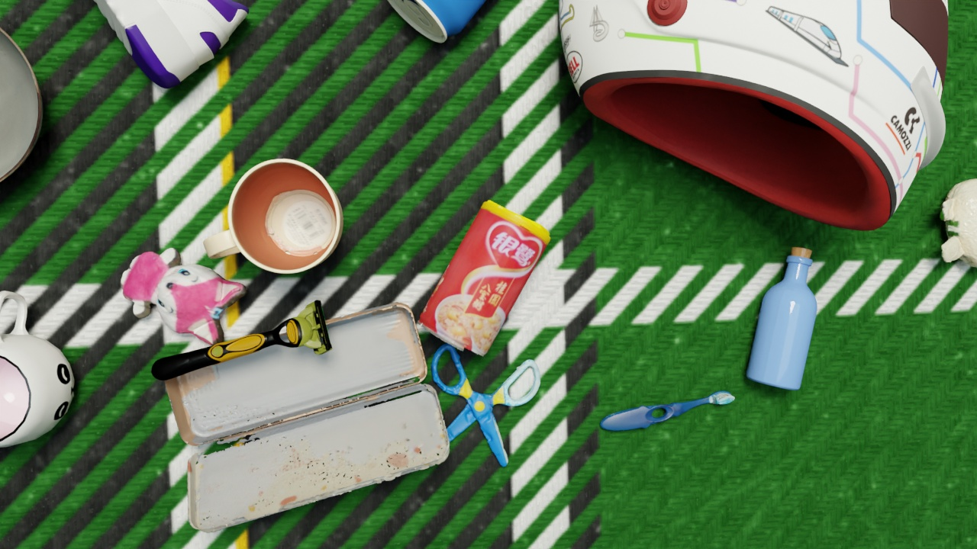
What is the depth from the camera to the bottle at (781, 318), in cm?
65.5
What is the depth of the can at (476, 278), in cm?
60.7
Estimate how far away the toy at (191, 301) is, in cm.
58.5
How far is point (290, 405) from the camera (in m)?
0.558
